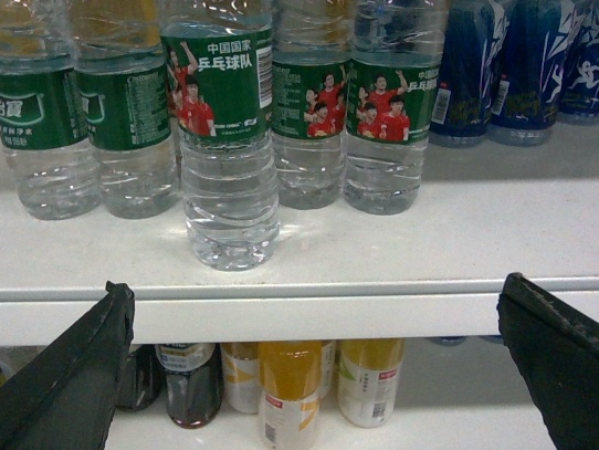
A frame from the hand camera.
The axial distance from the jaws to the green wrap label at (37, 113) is 21.1 cm.
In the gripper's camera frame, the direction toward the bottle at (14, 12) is up.
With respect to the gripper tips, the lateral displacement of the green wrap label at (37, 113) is 17.6 cm to the left.
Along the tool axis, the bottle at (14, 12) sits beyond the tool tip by 21.9 cm.
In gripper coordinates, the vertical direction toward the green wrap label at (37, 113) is down.
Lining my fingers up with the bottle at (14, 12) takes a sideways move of 17.7 cm to the left.
